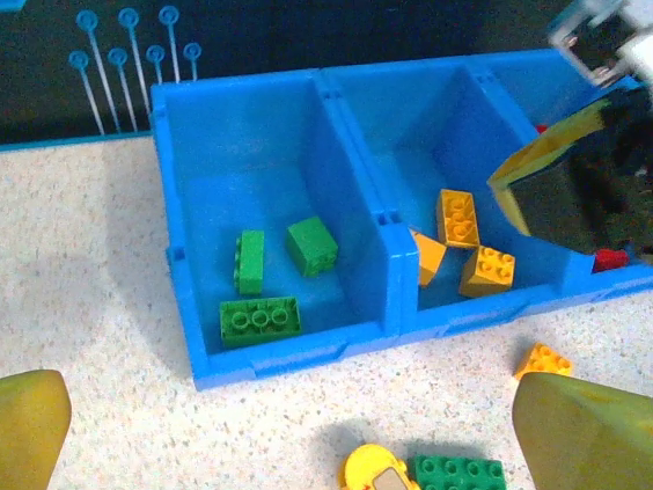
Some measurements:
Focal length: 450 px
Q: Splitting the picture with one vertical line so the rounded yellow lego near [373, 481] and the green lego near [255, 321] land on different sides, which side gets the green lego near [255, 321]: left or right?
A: left
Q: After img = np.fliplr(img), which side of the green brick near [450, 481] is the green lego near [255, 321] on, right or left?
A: right
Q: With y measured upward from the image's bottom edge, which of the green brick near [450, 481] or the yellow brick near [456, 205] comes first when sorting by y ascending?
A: the green brick
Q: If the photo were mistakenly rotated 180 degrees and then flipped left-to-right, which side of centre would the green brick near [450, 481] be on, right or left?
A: right
